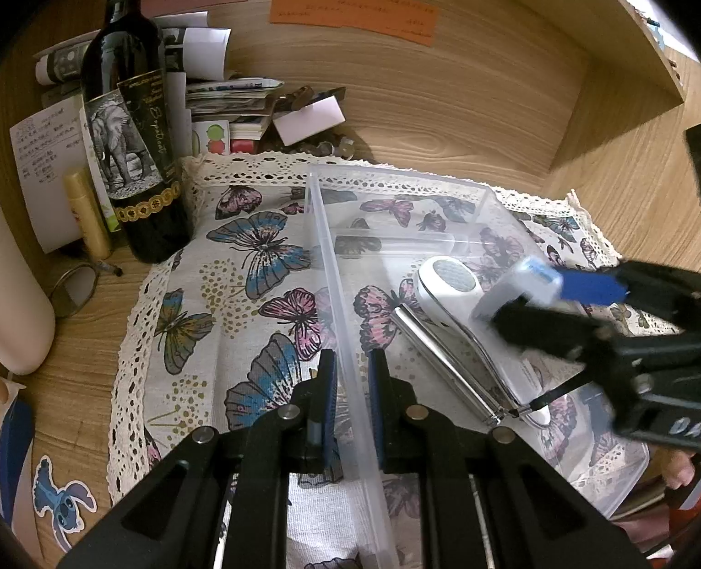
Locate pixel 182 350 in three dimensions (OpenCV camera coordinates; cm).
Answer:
(-11.0, 4.2, 15.6)

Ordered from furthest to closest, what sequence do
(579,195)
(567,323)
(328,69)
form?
(579,195) > (328,69) > (567,323)

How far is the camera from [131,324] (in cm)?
16.5

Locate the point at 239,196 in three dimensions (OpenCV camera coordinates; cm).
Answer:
(-11.1, -8.8, 25.6)

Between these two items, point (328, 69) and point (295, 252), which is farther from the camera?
point (328, 69)

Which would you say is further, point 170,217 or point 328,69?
point 328,69

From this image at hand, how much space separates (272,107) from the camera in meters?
0.225

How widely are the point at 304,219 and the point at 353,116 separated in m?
0.190

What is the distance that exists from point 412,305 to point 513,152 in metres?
0.394

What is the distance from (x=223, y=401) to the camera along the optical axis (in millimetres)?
140

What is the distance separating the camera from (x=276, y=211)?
0.258 metres

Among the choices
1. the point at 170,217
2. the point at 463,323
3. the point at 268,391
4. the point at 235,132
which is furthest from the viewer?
the point at 235,132

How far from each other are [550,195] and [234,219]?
1.801ft

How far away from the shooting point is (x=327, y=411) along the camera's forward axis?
0.265ft

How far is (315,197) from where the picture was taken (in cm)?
15.8

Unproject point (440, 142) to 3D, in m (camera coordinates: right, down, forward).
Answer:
(0.138, -0.219, 0.377)

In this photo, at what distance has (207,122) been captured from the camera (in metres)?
0.202

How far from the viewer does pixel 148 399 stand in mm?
127

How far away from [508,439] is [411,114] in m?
0.401

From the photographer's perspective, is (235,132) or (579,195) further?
(579,195)

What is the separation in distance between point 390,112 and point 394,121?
0.015 m

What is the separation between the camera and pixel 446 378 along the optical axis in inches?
6.50

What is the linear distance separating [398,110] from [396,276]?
0.258 m
